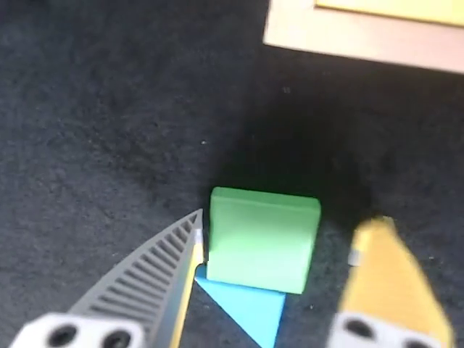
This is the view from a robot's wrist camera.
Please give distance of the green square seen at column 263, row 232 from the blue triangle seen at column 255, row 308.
0.032m
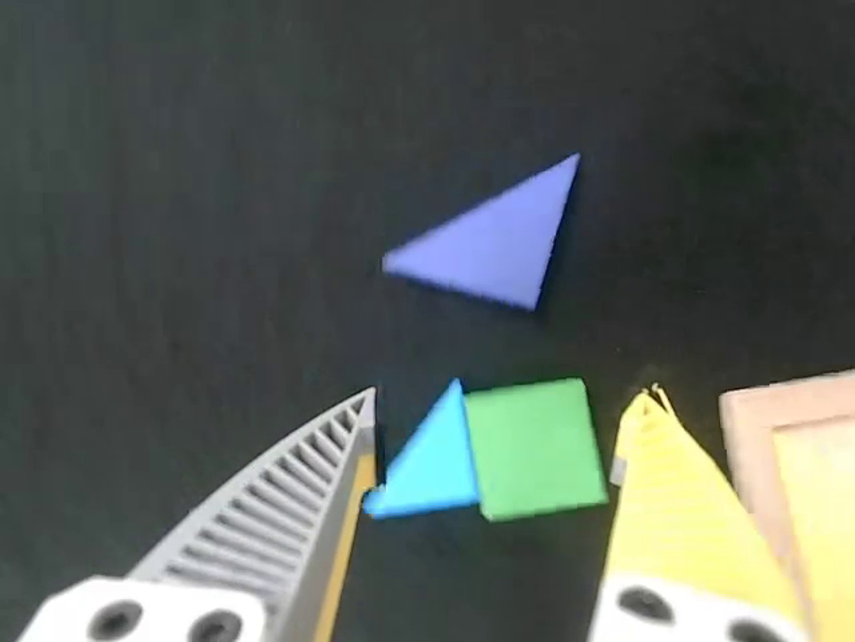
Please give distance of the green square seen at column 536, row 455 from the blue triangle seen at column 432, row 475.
0.030m
